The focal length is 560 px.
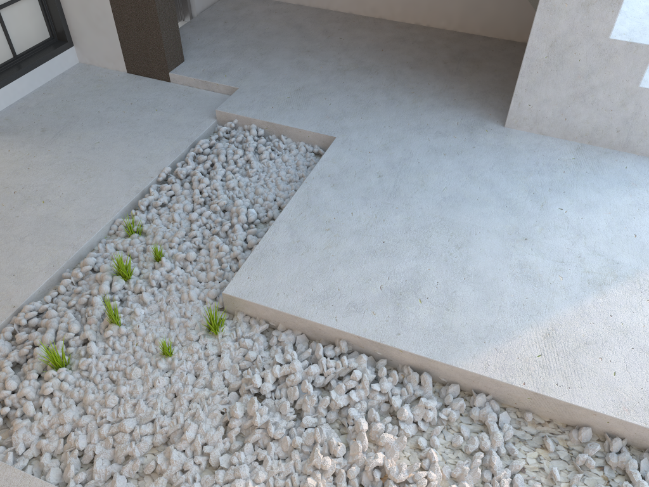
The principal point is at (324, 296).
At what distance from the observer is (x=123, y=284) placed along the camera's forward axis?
223 cm

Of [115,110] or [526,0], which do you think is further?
[526,0]

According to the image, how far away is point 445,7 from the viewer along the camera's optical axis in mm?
3748

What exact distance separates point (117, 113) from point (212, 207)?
1053 millimetres

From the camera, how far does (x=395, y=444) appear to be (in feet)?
5.75

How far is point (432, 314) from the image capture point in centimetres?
205

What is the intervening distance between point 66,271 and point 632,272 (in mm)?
2283

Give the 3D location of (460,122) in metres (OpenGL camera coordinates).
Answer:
(0.73, 0.93, -2.99)

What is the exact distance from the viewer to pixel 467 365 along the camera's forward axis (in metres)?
1.89

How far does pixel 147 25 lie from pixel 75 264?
5.31 ft

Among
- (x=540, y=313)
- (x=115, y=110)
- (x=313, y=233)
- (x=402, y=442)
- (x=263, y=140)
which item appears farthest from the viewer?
(x=115, y=110)

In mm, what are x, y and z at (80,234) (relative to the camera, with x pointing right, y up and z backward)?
(-1051, 268, -2413)

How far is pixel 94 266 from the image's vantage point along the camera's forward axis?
2302mm

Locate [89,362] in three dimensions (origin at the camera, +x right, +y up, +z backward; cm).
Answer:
(-81, -23, -193)

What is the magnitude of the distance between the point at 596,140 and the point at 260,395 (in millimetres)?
2151

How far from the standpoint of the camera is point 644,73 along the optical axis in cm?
255

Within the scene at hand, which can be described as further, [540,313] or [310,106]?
[310,106]

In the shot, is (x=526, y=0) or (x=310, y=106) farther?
(x=526, y=0)

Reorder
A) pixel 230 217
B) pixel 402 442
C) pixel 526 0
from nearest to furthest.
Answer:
1. pixel 402 442
2. pixel 230 217
3. pixel 526 0

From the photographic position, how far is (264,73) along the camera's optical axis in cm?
334

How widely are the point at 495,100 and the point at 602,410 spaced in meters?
2.02

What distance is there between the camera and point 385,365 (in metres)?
2.03

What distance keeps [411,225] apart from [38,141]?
6.54ft
